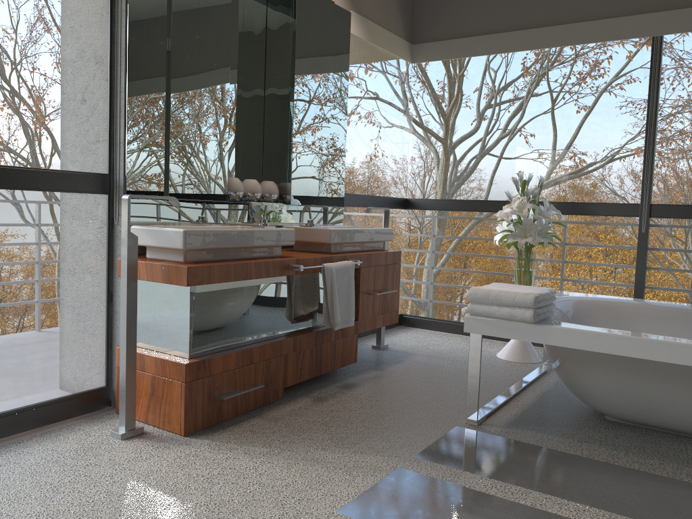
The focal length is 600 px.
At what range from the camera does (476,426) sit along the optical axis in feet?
8.94

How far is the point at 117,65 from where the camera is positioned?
2687 millimetres

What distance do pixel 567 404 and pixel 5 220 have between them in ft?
12.3

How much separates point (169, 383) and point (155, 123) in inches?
47.3

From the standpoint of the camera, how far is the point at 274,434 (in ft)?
8.35

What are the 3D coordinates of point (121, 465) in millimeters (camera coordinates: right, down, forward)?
(-820, 772, 2186)

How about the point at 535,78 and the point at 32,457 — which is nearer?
the point at 32,457

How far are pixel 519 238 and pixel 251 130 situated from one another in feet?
6.05

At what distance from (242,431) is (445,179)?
1523 centimetres

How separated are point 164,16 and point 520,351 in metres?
2.93

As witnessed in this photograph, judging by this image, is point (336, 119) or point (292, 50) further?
point (336, 119)

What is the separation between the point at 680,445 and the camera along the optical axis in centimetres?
260

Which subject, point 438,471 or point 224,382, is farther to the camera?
point 224,382

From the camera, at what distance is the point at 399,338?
4.57 metres

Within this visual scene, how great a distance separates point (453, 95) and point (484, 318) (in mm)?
15336

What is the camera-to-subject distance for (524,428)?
2.72 meters

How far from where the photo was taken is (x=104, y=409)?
9.09 ft

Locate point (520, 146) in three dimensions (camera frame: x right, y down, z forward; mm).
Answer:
(1898, -1165, 6513)

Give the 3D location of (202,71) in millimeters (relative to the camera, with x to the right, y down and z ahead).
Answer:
(-719, -913, 3002)

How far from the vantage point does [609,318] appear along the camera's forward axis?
3428mm

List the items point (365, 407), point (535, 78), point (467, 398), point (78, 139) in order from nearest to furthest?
point (467, 398) → point (365, 407) → point (78, 139) → point (535, 78)

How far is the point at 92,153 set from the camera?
6.39m

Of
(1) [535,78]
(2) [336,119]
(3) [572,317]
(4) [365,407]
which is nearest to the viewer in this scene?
(4) [365,407]
